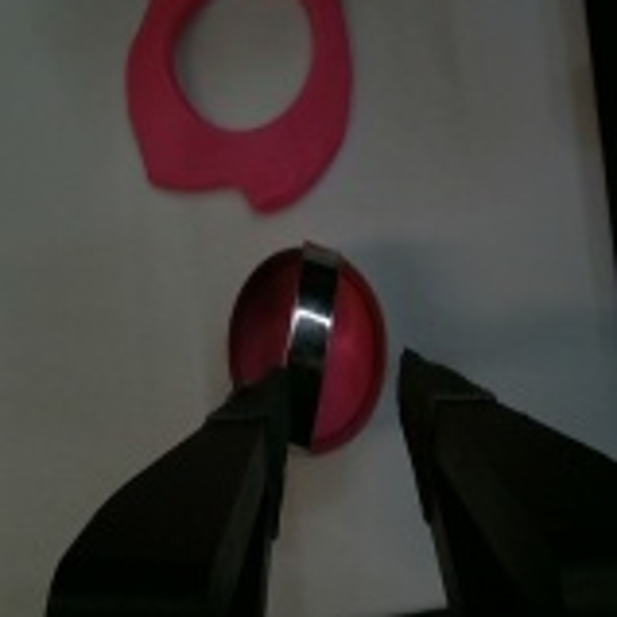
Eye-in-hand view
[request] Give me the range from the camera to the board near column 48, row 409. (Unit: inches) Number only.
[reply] 9.6
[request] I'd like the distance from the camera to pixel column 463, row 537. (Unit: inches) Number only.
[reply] 4.5
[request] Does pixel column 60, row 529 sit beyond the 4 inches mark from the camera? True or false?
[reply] true
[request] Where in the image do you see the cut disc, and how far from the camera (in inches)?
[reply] column 312, row 331, 7.0 inches
